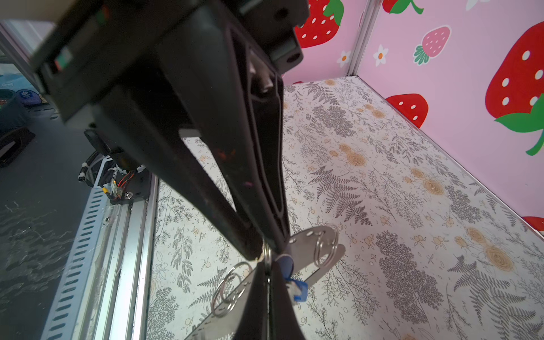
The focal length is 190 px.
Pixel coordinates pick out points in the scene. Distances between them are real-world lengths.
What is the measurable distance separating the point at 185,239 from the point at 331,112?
1.706 feet

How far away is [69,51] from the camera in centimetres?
6.4

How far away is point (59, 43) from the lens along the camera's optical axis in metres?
0.064

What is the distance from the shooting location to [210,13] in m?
0.049

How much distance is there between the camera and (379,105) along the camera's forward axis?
636mm

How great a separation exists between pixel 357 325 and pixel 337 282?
0.180 ft

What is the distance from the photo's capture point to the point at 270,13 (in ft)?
0.240

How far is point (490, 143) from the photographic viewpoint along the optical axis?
1.440ft

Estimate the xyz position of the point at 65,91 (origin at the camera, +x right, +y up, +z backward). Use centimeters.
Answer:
(-7.1, 2.4, -6.6)

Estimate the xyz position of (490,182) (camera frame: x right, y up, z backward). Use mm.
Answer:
(524, -37, -449)

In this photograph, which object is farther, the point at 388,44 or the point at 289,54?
the point at 388,44

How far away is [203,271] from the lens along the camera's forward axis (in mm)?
319

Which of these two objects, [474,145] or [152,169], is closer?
[152,169]

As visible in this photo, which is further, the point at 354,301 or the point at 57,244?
the point at 57,244

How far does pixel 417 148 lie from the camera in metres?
0.510

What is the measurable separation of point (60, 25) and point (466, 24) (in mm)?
707

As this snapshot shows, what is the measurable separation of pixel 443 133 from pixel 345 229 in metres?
0.424
